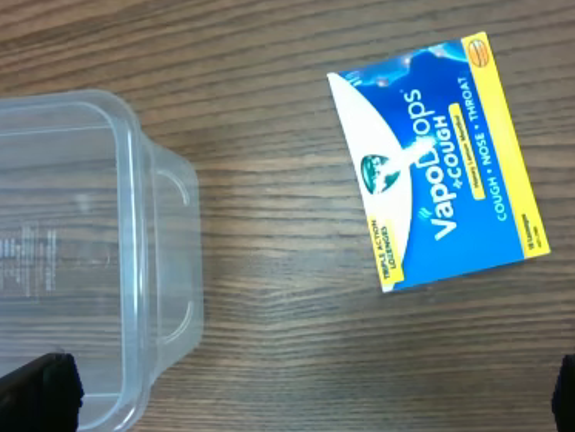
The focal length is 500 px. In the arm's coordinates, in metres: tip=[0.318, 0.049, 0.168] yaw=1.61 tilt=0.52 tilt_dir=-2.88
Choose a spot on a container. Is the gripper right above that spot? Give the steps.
Container: at (11, 236)
Spot straight below the gripper: (351, 288)
Offset right in the image ≈ -0.207 m
Offset up in the image ≈ 0.026 m
Image right, in the arm's axes = (cos(yaw), sin(yaw)) = (cos(1.61), sin(1.61)) = (-0.039, 0.999)
Image up, in the arm's axes = (-sin(yaw), cos(yaw)) = (-0.999, -0.039)
Move = offset right × image right + offset up × image up = -0.207 × (-0.039, 0.999) + 0.026 × (-0.999, -0.039) = (-0.018, -0.208) m
Target = tip + move = (0.318, 0.049) + (-0.018, -0.208) = (0.300, -0.159) m
Distance to move = √((-0.018)² + (-0.208)²) = 0.209 m
Lined up (within 0.02 m)? 0.209 ≥ 0.02, so no
